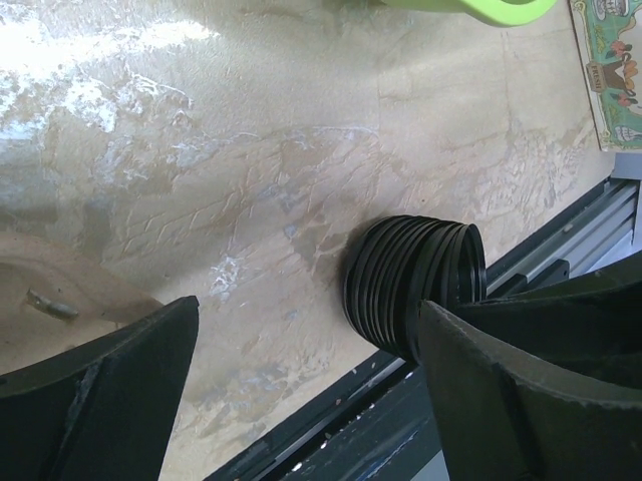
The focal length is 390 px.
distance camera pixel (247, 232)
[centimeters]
About 21 cm

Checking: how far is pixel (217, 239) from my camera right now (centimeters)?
About 20 cm

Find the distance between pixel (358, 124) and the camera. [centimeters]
About 24 cm

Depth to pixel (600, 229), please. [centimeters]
About 49 cm

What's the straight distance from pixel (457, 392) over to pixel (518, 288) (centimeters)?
About 34 cm

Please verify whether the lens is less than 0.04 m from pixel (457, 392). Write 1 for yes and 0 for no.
0

